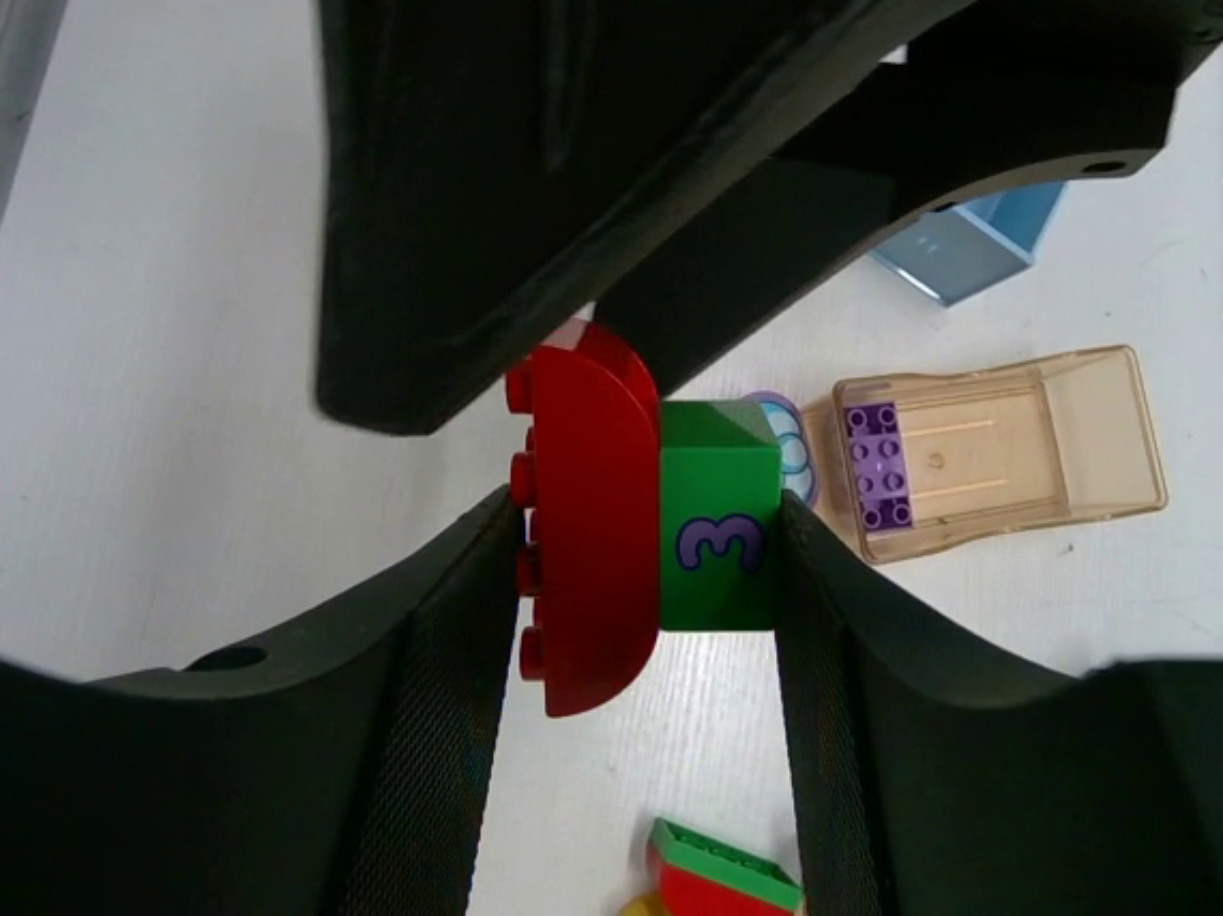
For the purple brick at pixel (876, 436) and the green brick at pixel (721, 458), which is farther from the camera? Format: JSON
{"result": "purple brick"}
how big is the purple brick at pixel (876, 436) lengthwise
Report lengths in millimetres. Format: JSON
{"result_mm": 59}
